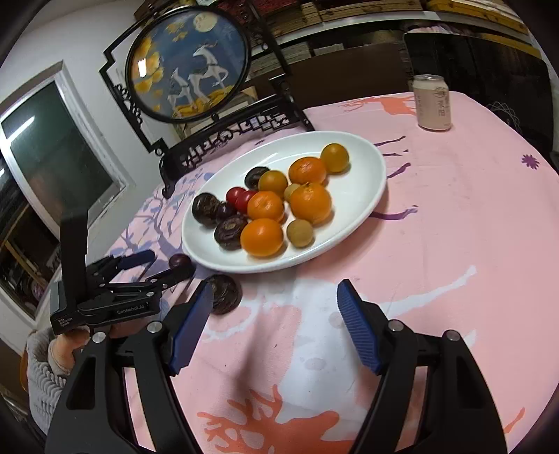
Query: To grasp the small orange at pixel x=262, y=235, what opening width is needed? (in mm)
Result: Around 39 millimeters across.
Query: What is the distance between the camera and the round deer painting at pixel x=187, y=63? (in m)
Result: Roughly 0.346 meters from the viewpoint.
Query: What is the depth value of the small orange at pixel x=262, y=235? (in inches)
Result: Its depth is about 7.3 inches.
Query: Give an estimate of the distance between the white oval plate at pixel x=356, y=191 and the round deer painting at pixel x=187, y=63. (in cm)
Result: It's about 45.5 centimeters.
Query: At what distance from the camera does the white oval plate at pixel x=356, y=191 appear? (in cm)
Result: About 22.0 centimeters.
